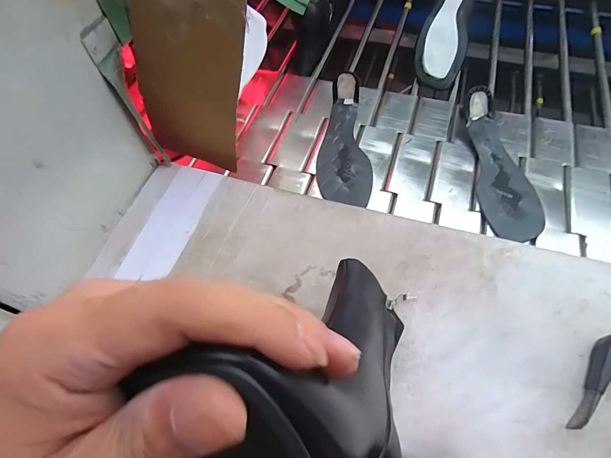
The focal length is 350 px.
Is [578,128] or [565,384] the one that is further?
[578,128]

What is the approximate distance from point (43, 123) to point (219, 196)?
19.9 centimetres

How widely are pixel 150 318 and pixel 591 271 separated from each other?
47.2 cm

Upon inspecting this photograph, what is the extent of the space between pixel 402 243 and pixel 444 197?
148 millimetres

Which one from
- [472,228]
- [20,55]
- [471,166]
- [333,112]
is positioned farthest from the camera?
[333,112]

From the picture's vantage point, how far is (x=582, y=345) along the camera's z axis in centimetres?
35.5

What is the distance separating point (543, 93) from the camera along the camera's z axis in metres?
0.93

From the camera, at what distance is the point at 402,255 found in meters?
0.41

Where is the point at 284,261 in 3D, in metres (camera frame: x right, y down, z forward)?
(-0.025, 0.038, 0.416)

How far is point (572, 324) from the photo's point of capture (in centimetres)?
36.7

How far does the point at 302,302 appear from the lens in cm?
39.0

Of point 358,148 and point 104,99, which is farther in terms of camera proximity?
point 358,148

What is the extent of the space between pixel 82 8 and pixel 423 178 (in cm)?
46.0

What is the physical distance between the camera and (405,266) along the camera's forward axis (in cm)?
40.7

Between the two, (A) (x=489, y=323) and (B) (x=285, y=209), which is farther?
(B) (x=285, y=209)

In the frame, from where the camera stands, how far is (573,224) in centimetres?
49.3

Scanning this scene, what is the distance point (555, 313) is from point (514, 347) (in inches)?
2.44

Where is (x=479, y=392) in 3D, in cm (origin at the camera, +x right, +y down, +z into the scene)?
(16.9, 15.9, 34.1)

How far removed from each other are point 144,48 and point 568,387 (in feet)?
1.84

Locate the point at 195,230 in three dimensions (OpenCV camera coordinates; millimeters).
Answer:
(-138, 2, 440)

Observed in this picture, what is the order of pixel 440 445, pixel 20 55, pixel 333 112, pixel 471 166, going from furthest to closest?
pixel 333 112, pixel 471 166, pixel 440 445, pixel 20 55

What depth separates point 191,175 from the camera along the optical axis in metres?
0.49

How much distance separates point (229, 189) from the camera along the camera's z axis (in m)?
0.47
